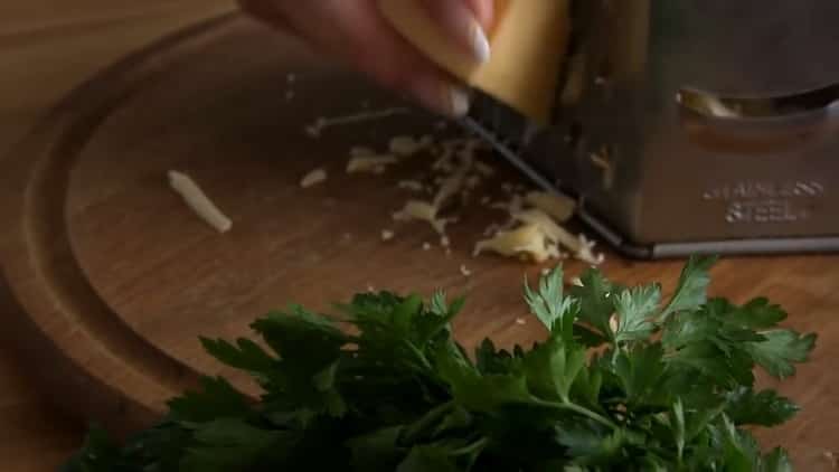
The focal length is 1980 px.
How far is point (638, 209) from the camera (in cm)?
65.2
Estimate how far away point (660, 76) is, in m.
0.630
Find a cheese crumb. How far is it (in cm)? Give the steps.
Pixel: (520, 244)
Opposite edges: (477, 244), (555, 245)
Size in pixels = √((555 − 477)² + (245 − 244)²) = 78 px
Real size ≈ 2.6 cm
Distance = focal length × real size / size in pixels = 1980 × 2.6 / 78 = 66.0 cm
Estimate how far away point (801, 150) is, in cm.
64.0
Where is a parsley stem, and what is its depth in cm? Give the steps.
Pixel: (578, 411)
Opposite edges: (536, 398), (616, 425)
Size in pixels = √((616 − 536)² + (425 − 398)²) = 84 px
Real size ≈ 2.0 cm
Distance = focal length × real size / size in pixels = 1980 × 2.0 / 84 = 47.1 cm
